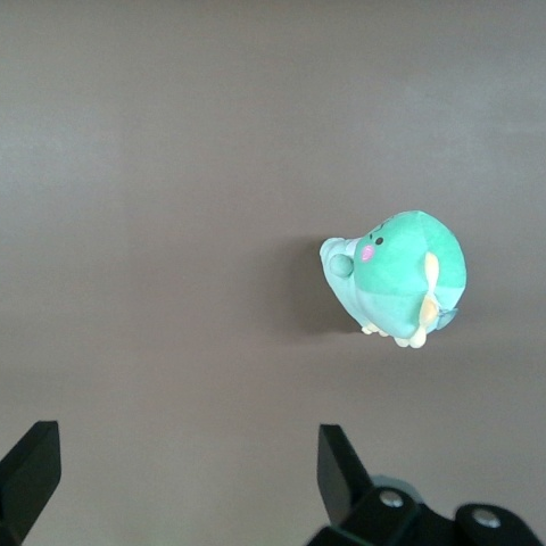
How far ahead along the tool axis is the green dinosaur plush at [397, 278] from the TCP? Approximately 24.6 cm
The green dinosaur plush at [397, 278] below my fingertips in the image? No
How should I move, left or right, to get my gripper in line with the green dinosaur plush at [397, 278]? Right
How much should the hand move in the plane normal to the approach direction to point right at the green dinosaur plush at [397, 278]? 17.5 cm to the right and 2.8 cm up
